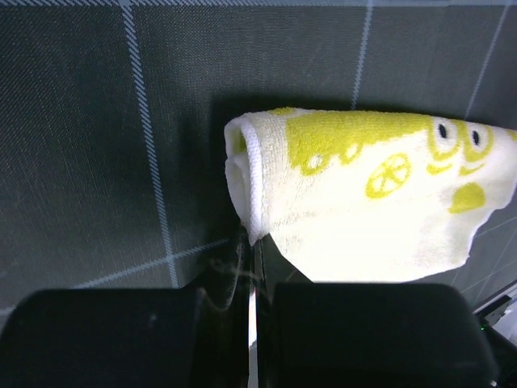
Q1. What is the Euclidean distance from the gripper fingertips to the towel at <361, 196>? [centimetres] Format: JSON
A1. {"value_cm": 6.4}

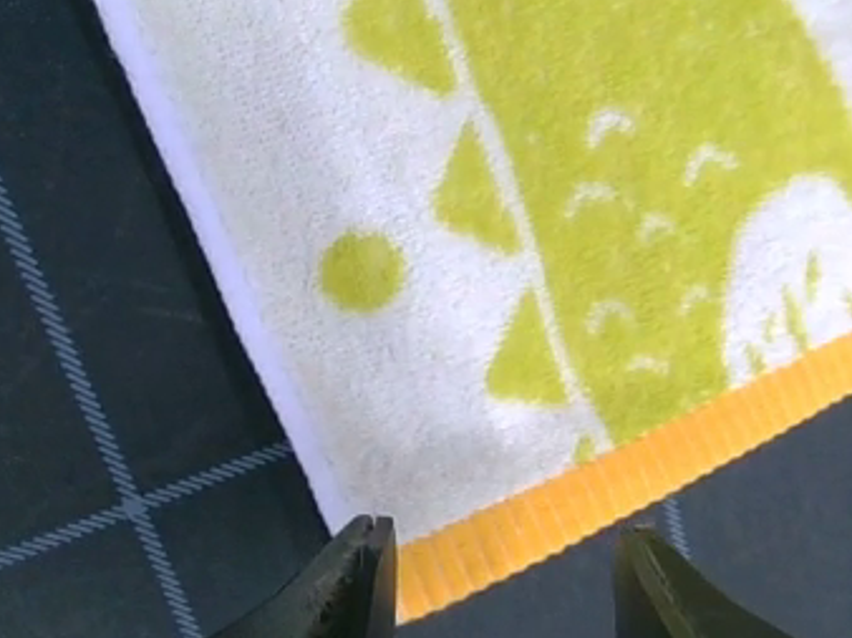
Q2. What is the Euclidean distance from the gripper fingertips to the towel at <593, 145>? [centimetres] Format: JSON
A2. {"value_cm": 8.7}

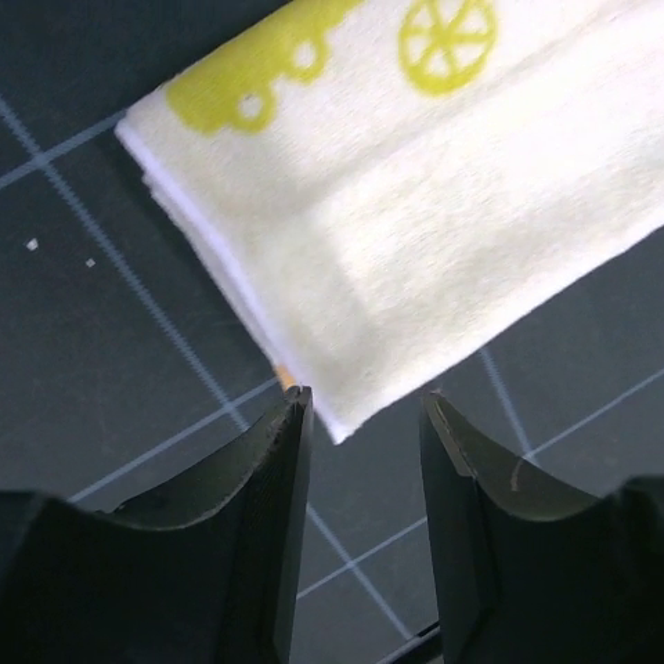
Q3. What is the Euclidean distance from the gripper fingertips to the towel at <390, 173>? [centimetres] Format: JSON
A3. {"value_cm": 7.9}

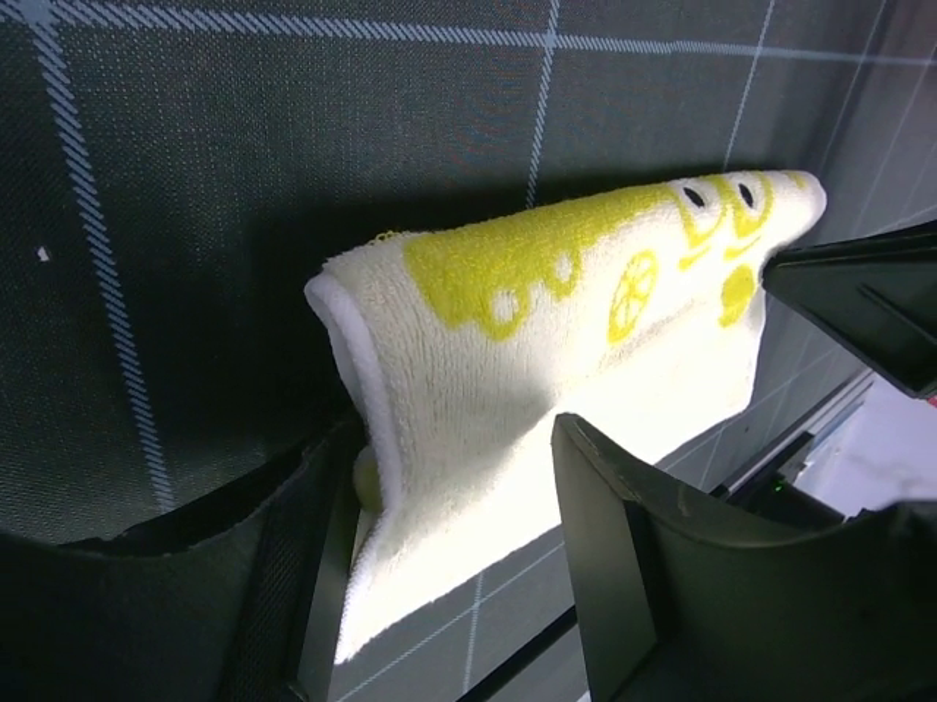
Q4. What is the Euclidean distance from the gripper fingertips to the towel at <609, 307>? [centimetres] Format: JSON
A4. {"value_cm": 5.6}

